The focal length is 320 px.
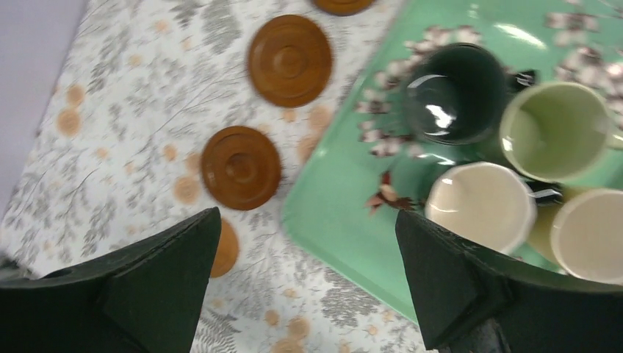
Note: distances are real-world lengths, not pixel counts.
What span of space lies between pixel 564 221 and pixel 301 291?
299mm

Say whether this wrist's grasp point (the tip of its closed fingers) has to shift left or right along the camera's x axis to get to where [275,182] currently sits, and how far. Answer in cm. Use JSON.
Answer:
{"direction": "left", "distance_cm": 4.5}

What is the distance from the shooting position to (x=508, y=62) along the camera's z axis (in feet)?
1.151

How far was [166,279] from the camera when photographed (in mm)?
95

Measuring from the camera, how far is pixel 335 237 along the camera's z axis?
1.321 feet

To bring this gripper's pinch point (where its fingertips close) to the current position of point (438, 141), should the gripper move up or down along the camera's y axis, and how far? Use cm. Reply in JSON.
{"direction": "up", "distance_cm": 5.4}

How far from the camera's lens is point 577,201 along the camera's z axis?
0.261 meters

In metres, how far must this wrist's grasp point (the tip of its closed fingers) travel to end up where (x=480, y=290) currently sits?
0.084

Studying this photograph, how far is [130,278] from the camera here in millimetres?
76

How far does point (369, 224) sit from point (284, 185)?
118 millimetres

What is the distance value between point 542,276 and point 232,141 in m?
0.373

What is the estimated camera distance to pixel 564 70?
13.51 inches

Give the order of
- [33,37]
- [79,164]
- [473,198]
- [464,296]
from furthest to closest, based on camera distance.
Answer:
1. [79,164]
2. [33,37]
3. [473,198]
4. [464,296]

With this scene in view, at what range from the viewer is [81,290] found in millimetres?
60

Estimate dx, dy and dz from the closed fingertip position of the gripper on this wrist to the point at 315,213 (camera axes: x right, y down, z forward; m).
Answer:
(0.005, 0.024, 0.254)

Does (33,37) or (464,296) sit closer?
(464,296)

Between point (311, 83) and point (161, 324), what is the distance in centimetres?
33.4

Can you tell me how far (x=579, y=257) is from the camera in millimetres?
268

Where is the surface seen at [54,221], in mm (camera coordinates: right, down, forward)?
(-388, 63, 469)

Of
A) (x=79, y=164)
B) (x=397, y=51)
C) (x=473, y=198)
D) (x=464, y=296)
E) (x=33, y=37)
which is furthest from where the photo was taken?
(x=79, y=164)

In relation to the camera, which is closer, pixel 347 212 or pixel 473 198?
pixel 473 198

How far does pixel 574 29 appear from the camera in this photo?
338mm

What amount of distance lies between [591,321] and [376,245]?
1.156ft

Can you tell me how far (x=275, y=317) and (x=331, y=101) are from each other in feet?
0.975

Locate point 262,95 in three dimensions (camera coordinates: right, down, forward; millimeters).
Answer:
(-62, -104, 390)

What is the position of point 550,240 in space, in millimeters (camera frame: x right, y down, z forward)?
(204, 52, 268)

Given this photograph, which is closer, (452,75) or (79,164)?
(452,75)
